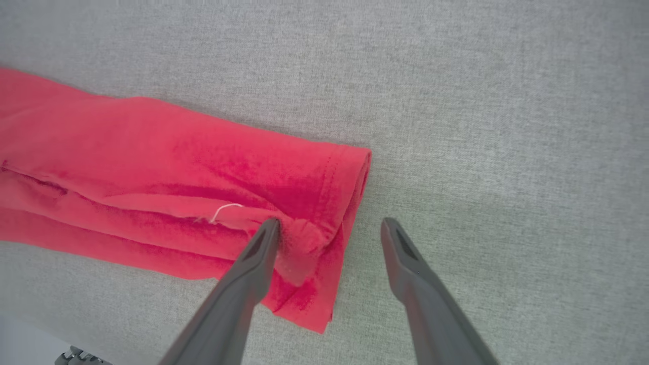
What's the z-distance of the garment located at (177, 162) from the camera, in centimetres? It's about 14.7 cm away.
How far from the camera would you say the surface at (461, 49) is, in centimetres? I'd say 14.9 cm.
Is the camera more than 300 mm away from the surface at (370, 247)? no
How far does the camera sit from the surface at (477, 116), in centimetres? 14.3 cm, roughly.
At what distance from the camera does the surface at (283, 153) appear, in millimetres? Depth: 133 mm.
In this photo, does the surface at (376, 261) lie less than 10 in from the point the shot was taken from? yes
